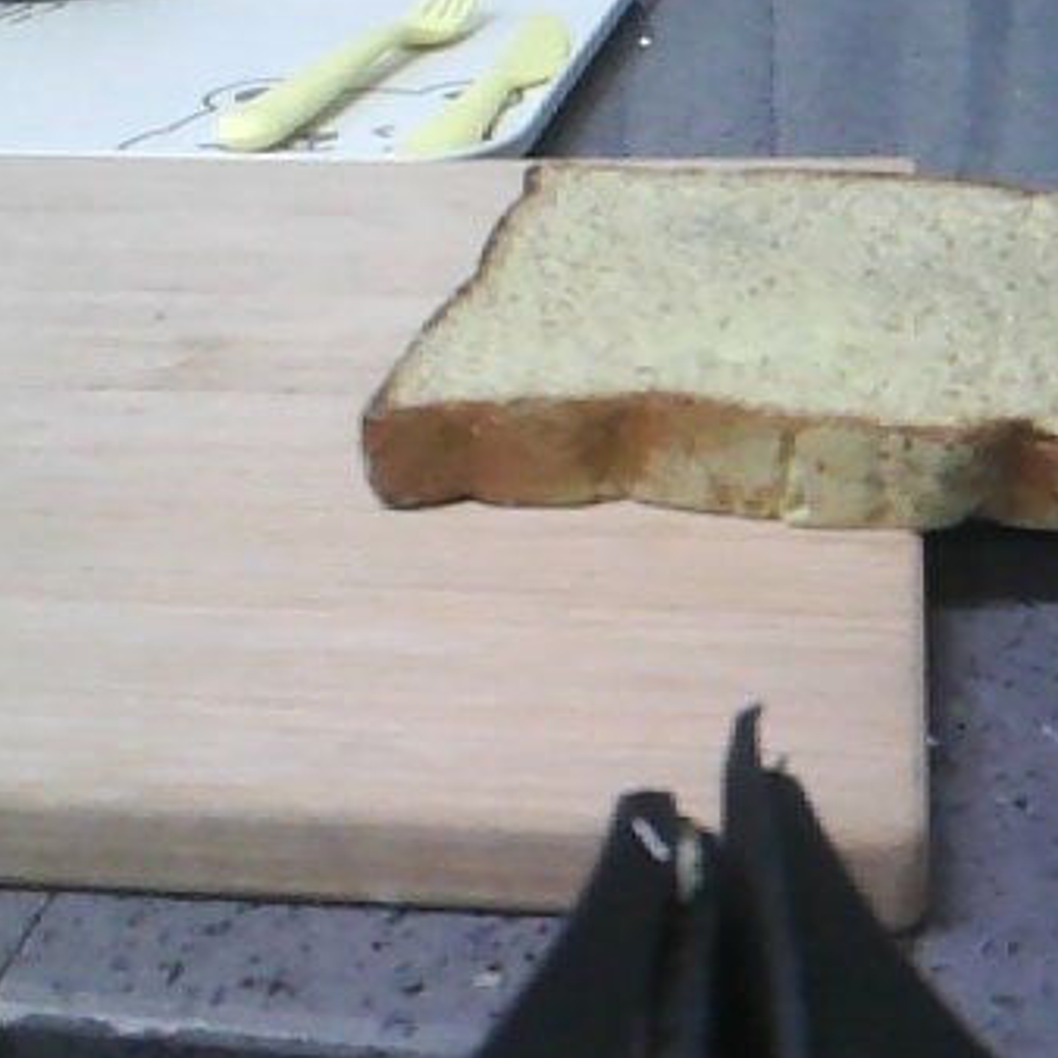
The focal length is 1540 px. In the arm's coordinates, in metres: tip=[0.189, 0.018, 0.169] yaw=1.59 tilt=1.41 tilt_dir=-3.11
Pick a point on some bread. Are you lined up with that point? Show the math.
Bread: pixel (802, 345)
Going straight down, the gripper lands: below the picture
Gap right in the picture ≈ 0.015 m
Gap up in the picture ≈ 0.154 m
Picture right, in the arm's axes = (cos(yaw), sin(yaw)) = (cos(1.59), sin(1.59)) = (-0.019, 1.000)
Picture up, in the arm's axes = (-sin(yaw), cos(yaw)) = (-1.000, -0.019)
Move = gap right * picture right + gap up * picture up = 0.015 * (-0.019, 1.000) + 0.154 * (-1.000, -0.019) = (-0.154, 0.012) m
Goal = tip + move = (0.189, 0.018) + (-0.154, 0.012) = (0.035, 0.030) m
Length of the move = sqrt((-0.154)^2 + 0.012^2) = 0.154 m
Lined up (within 0.02 m)? 0.154 >= 0.02, so no
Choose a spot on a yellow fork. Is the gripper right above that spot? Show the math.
Yellow fork: pixel (251, 126)
Going straight down, the gripper lands: below the picture
Gap right in the picture ≈ -0.136 m
Gap up in the picture ≈ 0.362 m
Picture right, in the arm's axes = (cos(yaw), sin(yaw)) = (cos(1.59), sin(1.59)) = (-0.019, 1.000)
Picture up, in the arm's axes = (-sin(yaw), cos(yaw)) = (-1.000, -0.019)
Move = gap right * picture right + gap up * picture up = -0.136 * (-0.019, 1.000) + 0.362 * (-1.000, -0.019) = (-0.359, -0.143) m
Goal = tip + move = (0.189, 0.018) + (-0.359, -0.143) = (-0.170, -0.125) m
Length of the move = sqrt((-0.359)^2 + (-0.143)^2) = 0.386 m
Lined up (within 0.02 m)? 0.386 >= 0.02, so no
